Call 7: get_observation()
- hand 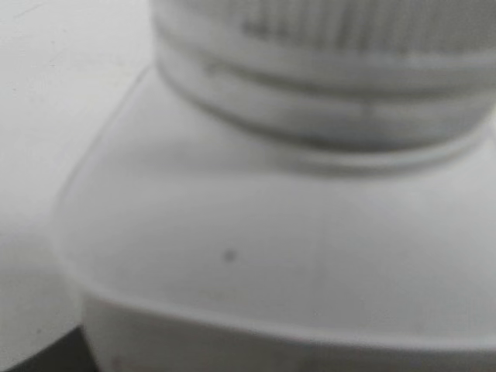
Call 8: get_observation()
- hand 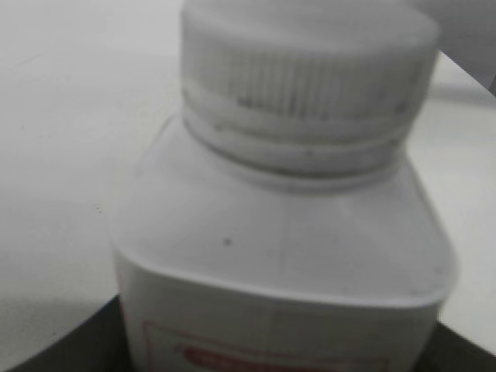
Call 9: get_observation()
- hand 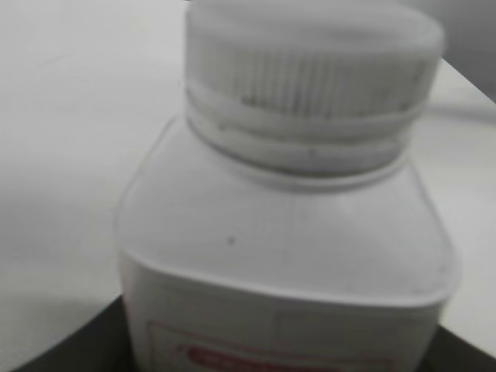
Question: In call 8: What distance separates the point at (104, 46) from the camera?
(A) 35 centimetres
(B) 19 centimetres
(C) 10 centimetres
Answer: A

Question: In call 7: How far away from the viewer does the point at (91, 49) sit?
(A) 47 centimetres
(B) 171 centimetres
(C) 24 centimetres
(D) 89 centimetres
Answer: C

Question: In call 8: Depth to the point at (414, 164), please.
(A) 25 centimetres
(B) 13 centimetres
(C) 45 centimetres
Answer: A

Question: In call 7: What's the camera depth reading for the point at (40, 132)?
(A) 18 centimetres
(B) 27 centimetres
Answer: A

